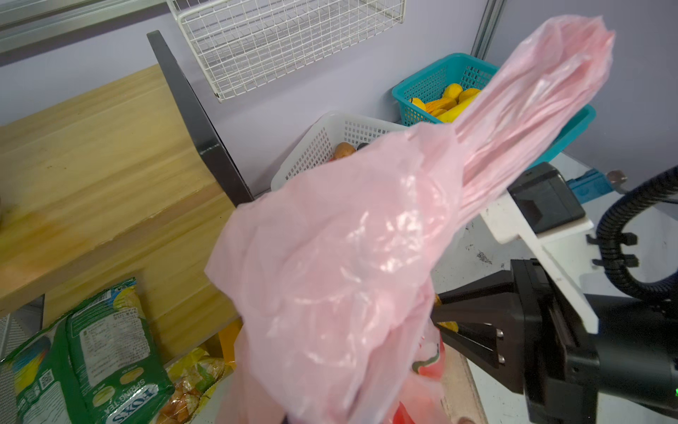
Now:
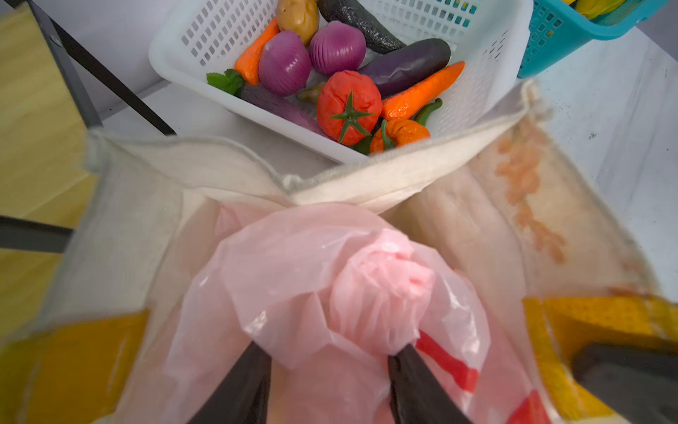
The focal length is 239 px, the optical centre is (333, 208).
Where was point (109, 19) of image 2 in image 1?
[243, 166]
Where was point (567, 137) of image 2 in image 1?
hidden
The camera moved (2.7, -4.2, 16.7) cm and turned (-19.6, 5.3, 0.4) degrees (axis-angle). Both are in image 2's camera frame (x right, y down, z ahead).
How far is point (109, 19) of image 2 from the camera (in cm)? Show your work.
In image 1: (243, 166)
Lens distortion: small, but non-square pixels can throw off triangulation
Depth by eye ≈ 29.5 cm
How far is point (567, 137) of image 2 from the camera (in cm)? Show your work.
In image 1: hidden, so can't triangulate
Depth by eye ≈ 32.5 cm
